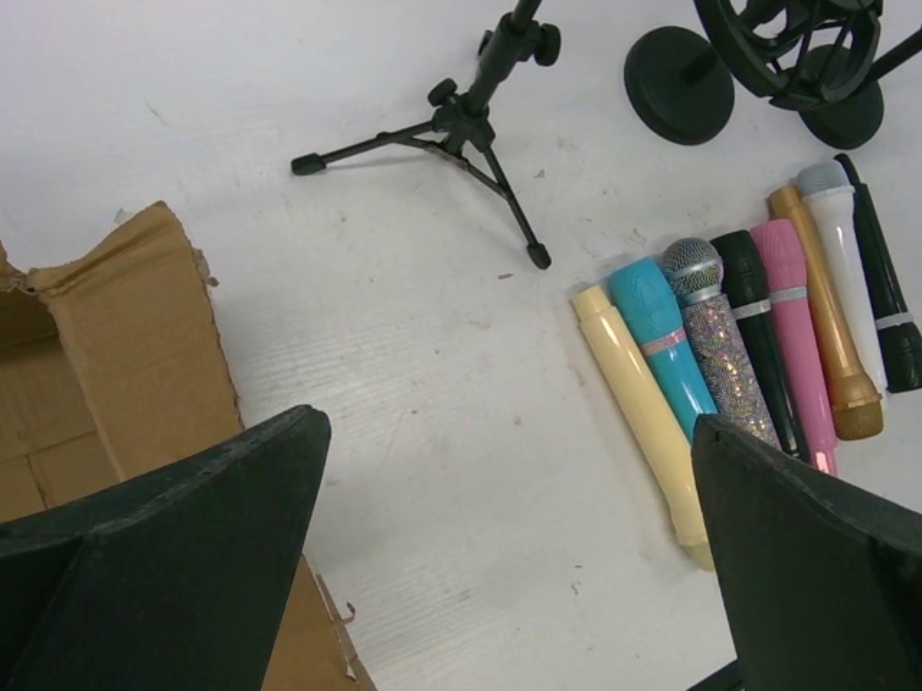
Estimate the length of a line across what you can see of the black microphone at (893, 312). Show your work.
True size ≈ 19.8 cm
Edges: (864, 182), (911, 389)
Apparent size = sqrt((911 - 864)^2 + (389 - 182)^2) = 212 px
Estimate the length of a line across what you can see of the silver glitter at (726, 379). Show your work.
True size ≈ 3.9 cm
Edges: (708, 386), (752, 370)
Apparent size = sqrt((752 - 708)^2 + (386 - 370)^2) = 47 px
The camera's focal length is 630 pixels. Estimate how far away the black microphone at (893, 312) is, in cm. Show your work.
Depth = focal length * true size / apparent size = 630 * 19.8 / 212 = 58.8 cm
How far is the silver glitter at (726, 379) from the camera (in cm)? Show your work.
Depth = focal length * true size / apparent size = 630 * 3.9 / 47 = 52.3 cm
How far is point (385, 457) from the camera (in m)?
0.426
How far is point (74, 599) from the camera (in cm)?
6.8
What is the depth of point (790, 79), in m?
0.221
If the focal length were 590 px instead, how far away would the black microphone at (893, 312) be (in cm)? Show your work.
Depth = focal length * true size / apparent size = 590 * 19.8 / 212 = 55.1 cm
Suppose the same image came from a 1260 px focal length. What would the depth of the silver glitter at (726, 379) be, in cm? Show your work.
Depth = focal length * true size / apparent size = 1260 * 3.9 / 47 = 104.6 cm
